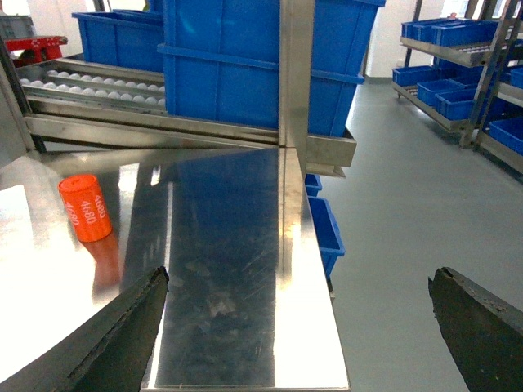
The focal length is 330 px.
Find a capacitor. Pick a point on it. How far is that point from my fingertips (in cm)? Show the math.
Where the fingertips would meet: at (296, 277), depth ≈ 10.1 cm
Capacitor: at (84, 207), depth ≈ 42.4 cm
Ahead = object depth - fingertip depth = 42.4 - 10.1 = 32.3 cm
Right of the fingertips ≈ -24.6 cm
Down from the fingertips ≈ -1.7 cm
Distance = √(ahead² + right² + down²) = √(32.3² + (-24.6)² + (-1.7)²) = 40.6 cm
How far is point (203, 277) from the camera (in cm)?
39.6
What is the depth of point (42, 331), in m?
0.328
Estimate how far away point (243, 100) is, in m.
0.799
